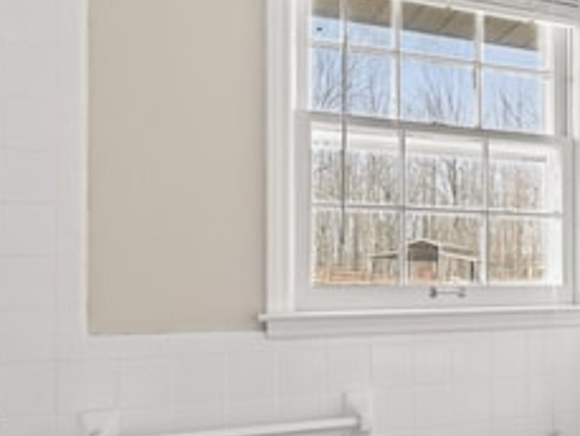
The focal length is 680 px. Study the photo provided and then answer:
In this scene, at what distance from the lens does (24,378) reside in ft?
5.41

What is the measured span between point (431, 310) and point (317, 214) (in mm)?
388

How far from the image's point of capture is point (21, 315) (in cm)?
166

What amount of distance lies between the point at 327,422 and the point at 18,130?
36.3 inches

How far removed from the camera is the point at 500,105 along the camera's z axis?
6.28ft

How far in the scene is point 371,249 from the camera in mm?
1824

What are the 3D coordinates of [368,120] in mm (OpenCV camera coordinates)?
(226, -258, 1853)

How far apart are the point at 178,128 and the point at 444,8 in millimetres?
784

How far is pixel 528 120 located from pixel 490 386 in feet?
2.59

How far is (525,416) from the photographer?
177 centimetres

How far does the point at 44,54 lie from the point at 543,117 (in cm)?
126

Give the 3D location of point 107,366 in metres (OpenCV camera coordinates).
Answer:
(-0.37, 0.33, 1.67)

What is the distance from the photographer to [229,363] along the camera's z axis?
170 centimetres

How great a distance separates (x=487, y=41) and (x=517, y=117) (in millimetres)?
234

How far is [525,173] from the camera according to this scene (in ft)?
6.29

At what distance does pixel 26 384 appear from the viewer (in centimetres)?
165

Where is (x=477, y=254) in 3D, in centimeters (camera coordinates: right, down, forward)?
(54, 10, 187)

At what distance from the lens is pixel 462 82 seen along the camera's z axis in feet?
6.26
